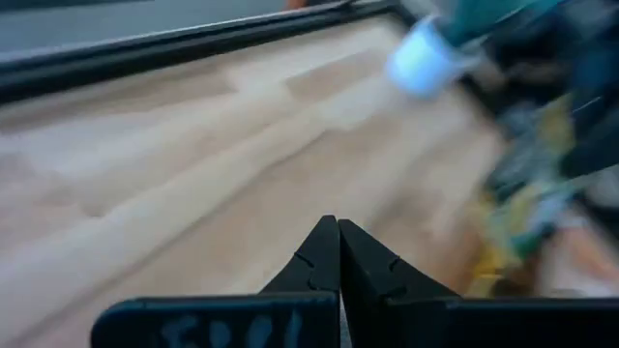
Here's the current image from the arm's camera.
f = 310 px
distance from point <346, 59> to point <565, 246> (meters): 0.425
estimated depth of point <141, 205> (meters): 0.223
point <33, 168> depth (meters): 0.204
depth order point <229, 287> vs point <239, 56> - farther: point <239, 56>
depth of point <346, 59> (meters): 0.448
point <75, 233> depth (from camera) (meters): 0.196
